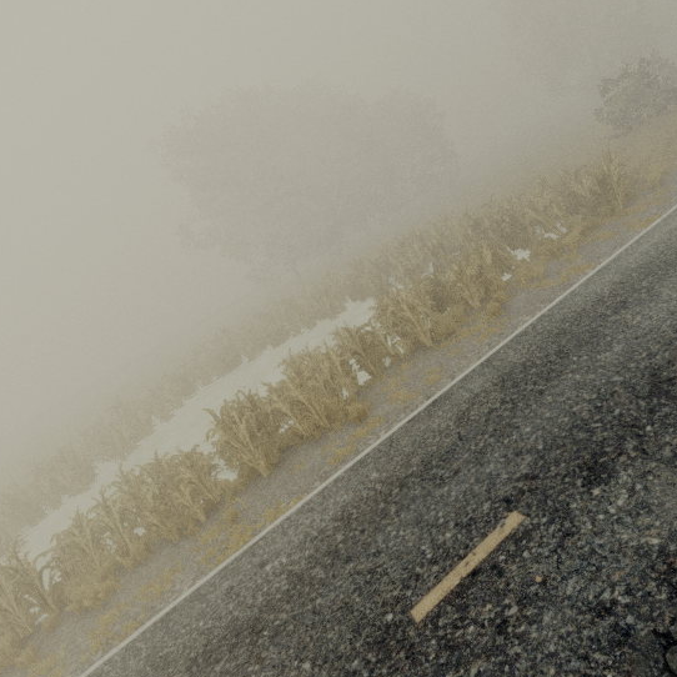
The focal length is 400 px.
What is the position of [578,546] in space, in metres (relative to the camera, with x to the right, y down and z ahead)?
(2.63, 2.26, 4.30)

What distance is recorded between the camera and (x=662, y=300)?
7.12 metres

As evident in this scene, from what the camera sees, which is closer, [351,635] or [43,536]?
[351,635]

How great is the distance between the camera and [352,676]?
447 cm

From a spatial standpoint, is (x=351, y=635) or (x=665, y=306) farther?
(x=665, y=306)

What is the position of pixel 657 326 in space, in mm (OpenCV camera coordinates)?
(5516, -214, 6583)

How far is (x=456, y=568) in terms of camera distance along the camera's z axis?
486 cm

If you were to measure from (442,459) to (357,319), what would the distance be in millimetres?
14148

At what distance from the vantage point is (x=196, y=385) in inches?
931

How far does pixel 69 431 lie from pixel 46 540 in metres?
18.4

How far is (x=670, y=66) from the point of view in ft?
82.1

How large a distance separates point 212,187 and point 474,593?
32880mm

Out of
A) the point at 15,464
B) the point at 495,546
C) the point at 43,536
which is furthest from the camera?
the point at 15,464

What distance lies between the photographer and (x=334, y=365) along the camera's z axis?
10854 millimetres

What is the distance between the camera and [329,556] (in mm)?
6221

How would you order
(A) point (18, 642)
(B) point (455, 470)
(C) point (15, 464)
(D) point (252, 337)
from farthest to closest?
(C) point (15, 464) → (D) point (252, 337) → (A) point (18, 642) → (B) point (455, 470)

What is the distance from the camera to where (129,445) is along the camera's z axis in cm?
1898
